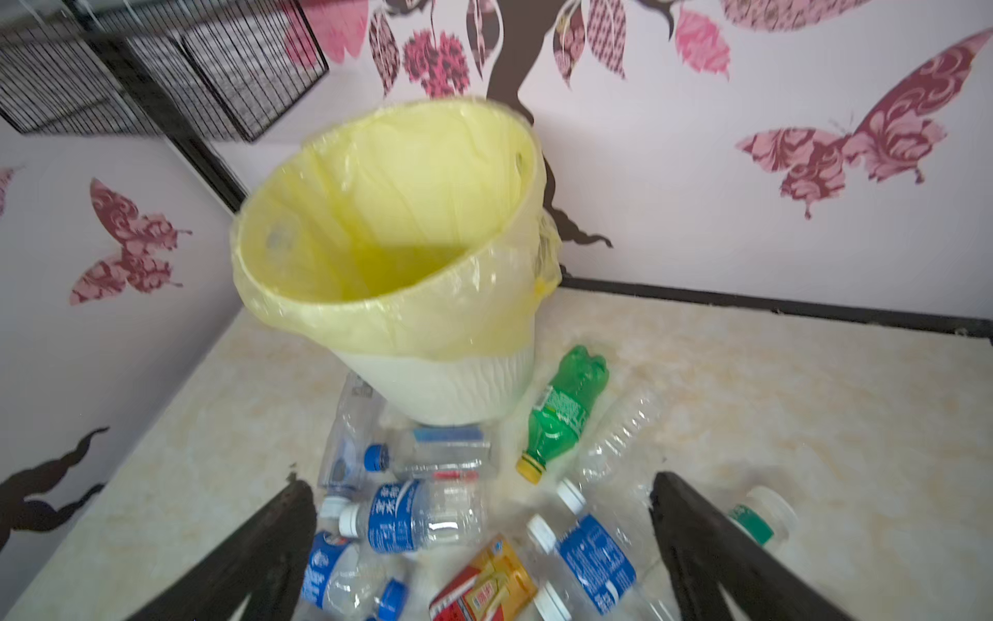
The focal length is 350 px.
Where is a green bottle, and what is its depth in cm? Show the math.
Location: (560, 412)
Endpoints: (527, 479), (590, 356)
Apparent span = sqrt((590 - 527)**2 + (479 - 356)**2) = 138 px
Actual span ~ 15.2 cm
Distance = focal length * actual span / apparent span = 350 * 15.2 / 138 = 38.6 cm
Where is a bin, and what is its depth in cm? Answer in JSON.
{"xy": [394, 240], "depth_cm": 48.1}
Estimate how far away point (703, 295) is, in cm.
53.4
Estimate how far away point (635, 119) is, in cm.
41.0
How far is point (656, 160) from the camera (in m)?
0.44
